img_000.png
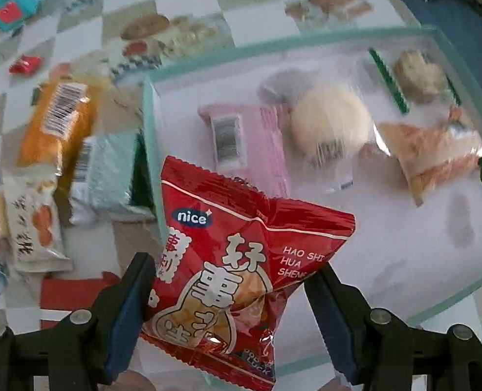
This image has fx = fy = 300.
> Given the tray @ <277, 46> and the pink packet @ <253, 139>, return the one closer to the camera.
The pink packet.
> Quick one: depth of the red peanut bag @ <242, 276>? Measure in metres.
0.09m.
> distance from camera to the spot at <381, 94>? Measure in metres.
0.23m.
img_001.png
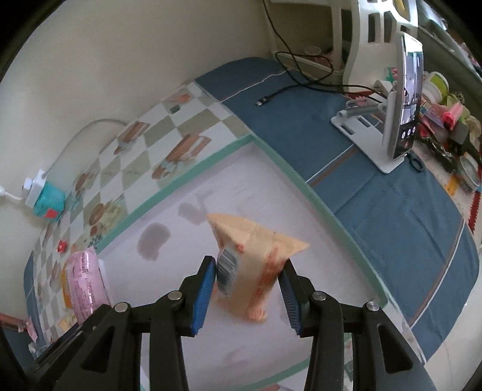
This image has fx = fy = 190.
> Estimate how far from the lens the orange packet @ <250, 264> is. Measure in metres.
0.11m.
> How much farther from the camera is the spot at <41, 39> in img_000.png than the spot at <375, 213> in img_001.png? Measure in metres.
0.11m.
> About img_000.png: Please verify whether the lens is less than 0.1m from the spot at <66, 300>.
No.
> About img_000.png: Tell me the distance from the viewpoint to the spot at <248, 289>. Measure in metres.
0.09m.
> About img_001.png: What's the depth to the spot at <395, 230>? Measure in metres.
0.16m.
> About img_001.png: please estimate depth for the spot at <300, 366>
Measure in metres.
0.11m.
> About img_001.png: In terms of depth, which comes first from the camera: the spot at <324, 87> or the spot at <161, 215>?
The spot at <161, 215>.
